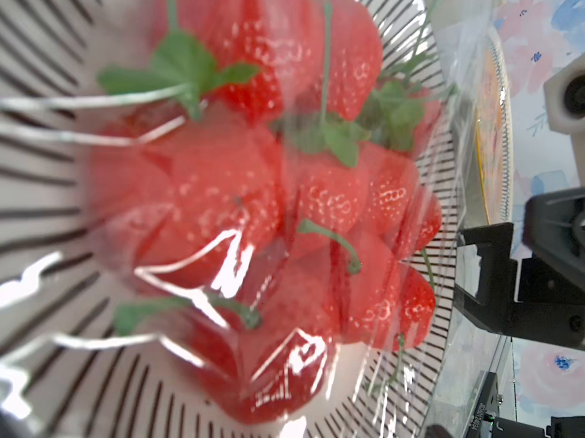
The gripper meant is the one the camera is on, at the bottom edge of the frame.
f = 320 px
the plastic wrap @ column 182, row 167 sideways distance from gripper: Left by 1.1 inches
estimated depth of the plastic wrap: 2.7 inches
